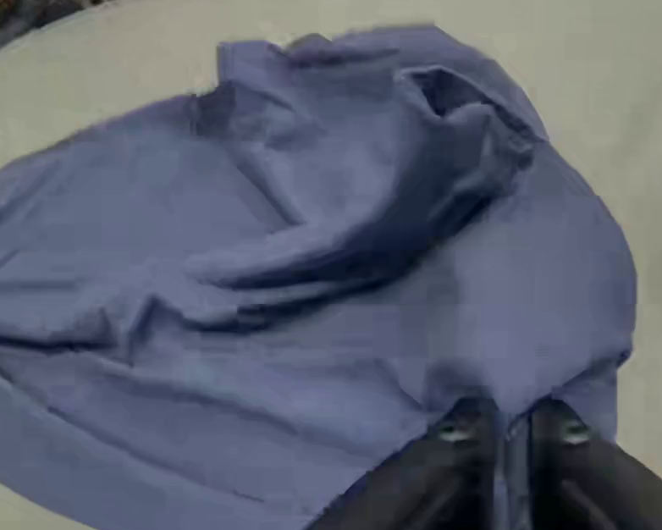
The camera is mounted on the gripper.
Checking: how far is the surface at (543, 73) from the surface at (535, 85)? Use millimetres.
18
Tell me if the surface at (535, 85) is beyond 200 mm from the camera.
Yes
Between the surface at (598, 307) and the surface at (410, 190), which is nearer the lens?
surface at (598, 307)
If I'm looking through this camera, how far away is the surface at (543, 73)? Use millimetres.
281
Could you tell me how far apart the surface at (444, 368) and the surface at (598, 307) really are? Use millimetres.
56
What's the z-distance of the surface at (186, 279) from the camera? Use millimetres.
214
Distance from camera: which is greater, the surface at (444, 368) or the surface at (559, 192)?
surface at (559, 192)
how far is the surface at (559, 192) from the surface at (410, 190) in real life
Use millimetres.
58
